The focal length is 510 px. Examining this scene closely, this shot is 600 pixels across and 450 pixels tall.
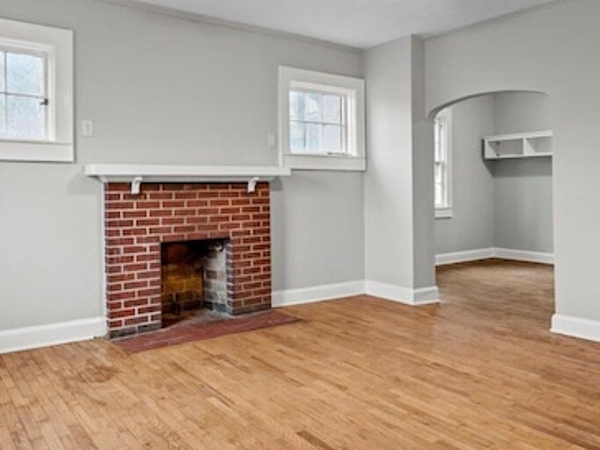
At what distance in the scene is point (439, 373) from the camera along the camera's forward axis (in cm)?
326

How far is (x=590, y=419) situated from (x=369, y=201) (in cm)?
312

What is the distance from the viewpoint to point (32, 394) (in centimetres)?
272

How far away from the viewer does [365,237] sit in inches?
218

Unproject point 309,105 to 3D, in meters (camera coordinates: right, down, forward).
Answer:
(0.09, -1.23, 5.20)

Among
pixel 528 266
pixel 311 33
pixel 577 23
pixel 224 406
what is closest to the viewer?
pixel 224 406

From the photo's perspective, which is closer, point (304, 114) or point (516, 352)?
point (516, 352)

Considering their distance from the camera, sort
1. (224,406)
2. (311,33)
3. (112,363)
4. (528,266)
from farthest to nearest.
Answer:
(528,266) → (311,33) → (112,363) → (224,406)

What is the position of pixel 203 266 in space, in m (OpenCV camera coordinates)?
(-0.93, 0.39, 4.78)

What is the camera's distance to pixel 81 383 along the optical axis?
2909 millimetres

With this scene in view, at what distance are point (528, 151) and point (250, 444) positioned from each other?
22.4 feet

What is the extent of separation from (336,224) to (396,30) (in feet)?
6.46

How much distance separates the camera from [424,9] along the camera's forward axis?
422 centimetres

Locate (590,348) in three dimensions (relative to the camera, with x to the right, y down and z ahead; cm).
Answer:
(200, 85, 387)

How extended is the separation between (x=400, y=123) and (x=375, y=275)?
1.58 metres

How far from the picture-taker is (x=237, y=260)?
451 cm

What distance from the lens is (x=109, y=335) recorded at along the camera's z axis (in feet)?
12.4

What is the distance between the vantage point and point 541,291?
587 cm

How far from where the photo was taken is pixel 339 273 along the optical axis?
17.6 ft

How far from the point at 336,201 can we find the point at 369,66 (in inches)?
58.9

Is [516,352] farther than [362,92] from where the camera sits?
No

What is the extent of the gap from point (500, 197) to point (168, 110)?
6024 mm

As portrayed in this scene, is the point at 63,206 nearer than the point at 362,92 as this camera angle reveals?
Yes
